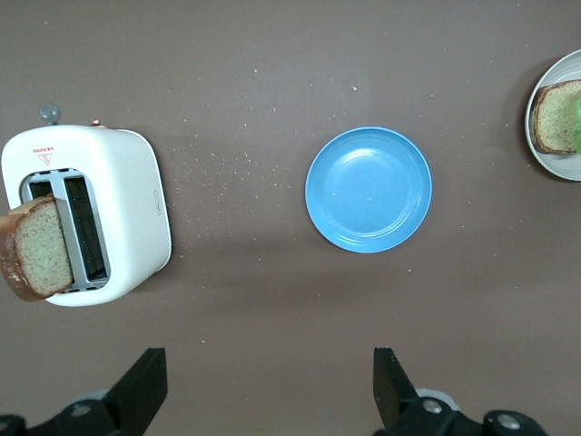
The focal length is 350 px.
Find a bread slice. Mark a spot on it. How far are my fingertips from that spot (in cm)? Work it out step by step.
Where the fingertips would meet: at (271, 354), depth ≈ 16.4 cm
Bread slice: at (34, 265), depth ≈ 37.3 cm
Forward = object depth - fingertip depth = 37.3 - 16.4 = 20.9 cm
Right of the fingertips ≈ -26.6 cm
Down from the fingertips ≈ -1.5 cm
Straight-line distance = √(forward² + right² + down²) = √(20.9² + (-26.6)² + (-1.5)²) = 33.9 cm
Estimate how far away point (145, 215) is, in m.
0.485
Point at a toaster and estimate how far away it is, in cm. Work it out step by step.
Location: (100, 172)
Opposite edges: (70, 125), (108, 300)
Size in pixels = √((108 - 70)² + (300 - 125)²) = 179 px
Physical size ≈ 21.2 cm
Depth = focal length × physical size / size in pixels = 350 × 21.2 / 179 = 41.5 cm
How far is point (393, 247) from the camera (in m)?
0.591
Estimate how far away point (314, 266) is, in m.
0.597
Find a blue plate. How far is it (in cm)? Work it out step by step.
Location: (368, 190)
Opposite edges: (305, 189), (431, 189)
Size in pixels = 431 - 305 = 126 px
Physical size ≈ 19.8 cm
Depth = focal length × physical size / size in pixels = 350 × 19.8 / 126 = 55.0 cm
